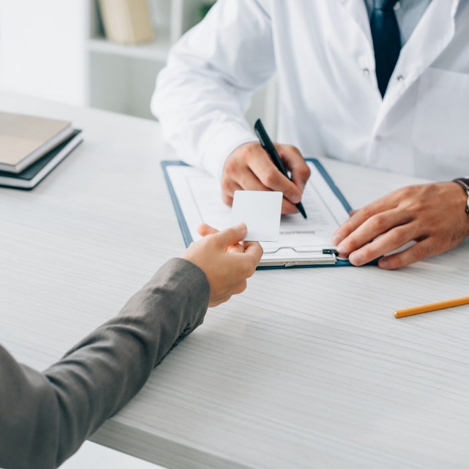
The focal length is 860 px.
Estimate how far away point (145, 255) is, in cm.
97.2
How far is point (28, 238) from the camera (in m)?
0.986
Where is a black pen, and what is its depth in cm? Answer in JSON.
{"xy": [274, 155], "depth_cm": 109.0}
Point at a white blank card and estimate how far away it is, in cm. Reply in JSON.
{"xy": [258, 214], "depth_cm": 98.0}
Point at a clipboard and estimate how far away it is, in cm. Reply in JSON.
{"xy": [293, 228], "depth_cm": 103.8}
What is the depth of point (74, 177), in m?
1.125
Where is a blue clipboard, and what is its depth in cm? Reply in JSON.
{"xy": [266, 264], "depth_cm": 96.8}
